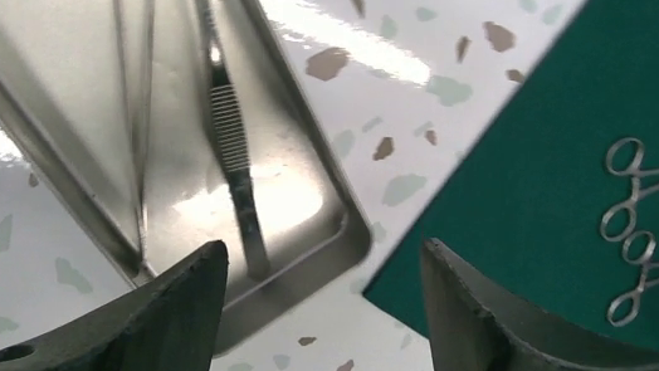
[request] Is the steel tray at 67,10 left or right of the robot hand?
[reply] left
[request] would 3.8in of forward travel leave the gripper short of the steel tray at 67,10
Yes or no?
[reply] No
